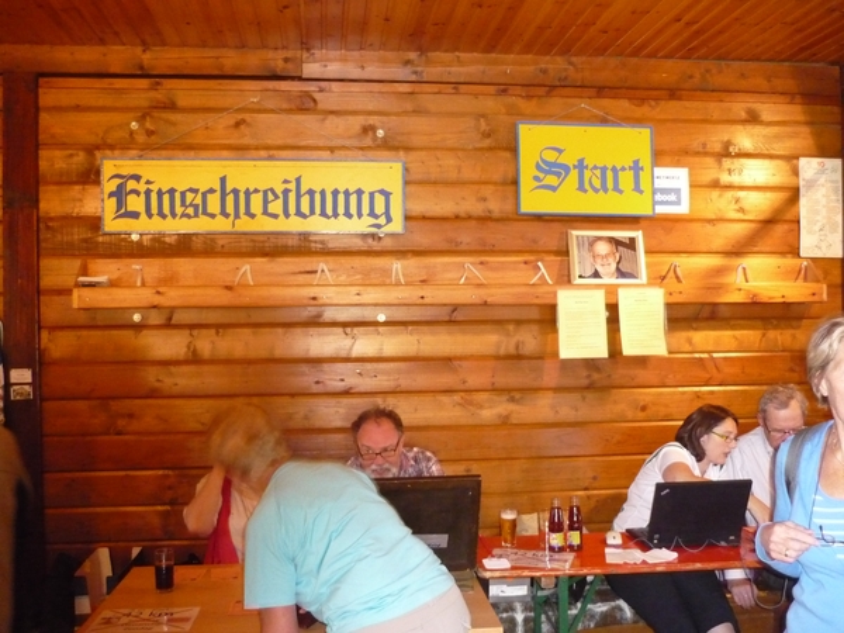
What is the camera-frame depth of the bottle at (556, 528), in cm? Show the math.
Edge pixels: (555, 497), (556, 552)
Physical size across the view ≈ 19.9 cm
Size in pixels = √((556 - 555)² + (552 - 497)²) = 55 px
Focal length ≈ 800 px
Depth = focal length × physical size / size in pixels = 800 × 19.9 / 55 = 289.5 cm
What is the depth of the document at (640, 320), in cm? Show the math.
Edge pixels: (643, 285), (643, 355)
Physical size across the view ≈ 30.7 cm
Size in pixels = 355 - 285 = 70 px
Depth = focal length × physical size / size in pixels = 800 × 30.7 / 70 = 350.9 cm
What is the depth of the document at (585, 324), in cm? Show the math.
Edge pixels: (582, 289), (582, 358)
Physical size across the view ≈ 30.2 cm
Size in pixels = 358 - 289 = 69 px
Depth = focal length × physical size / size in pixels = 800 × 30.2 / 69 = 350.1 cm
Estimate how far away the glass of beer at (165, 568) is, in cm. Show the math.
Edge pixels: (163, 547), (163, 590)
Physical size across the view ≈ 14.2 cm
Size in pixels = 590 - 547 = 43 px
Depth = focal length × physical size / size in pixels = 800 × 14.2 / 43 = 264.2 cm
